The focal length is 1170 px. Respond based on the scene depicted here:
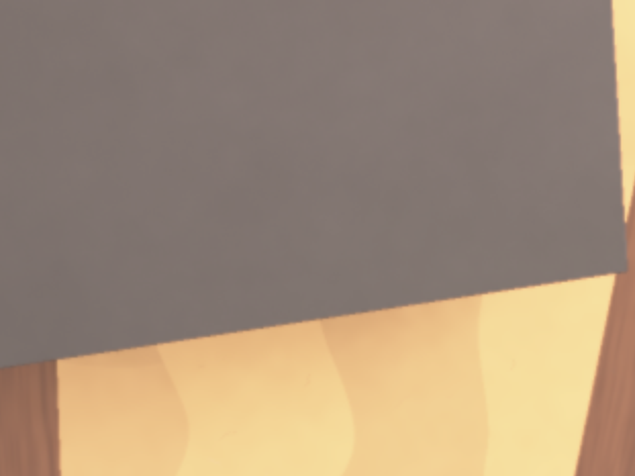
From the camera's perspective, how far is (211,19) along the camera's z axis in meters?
0.327

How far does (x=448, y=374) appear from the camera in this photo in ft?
1.440

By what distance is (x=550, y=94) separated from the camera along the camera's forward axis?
1.098ft

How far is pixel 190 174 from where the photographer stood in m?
0.344

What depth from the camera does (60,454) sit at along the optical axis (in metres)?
0.453

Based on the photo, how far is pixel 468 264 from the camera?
0.355m

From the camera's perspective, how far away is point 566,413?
44.5 cm

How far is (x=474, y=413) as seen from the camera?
445 mm

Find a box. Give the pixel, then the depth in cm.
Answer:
(239, 115), 33.7 cm
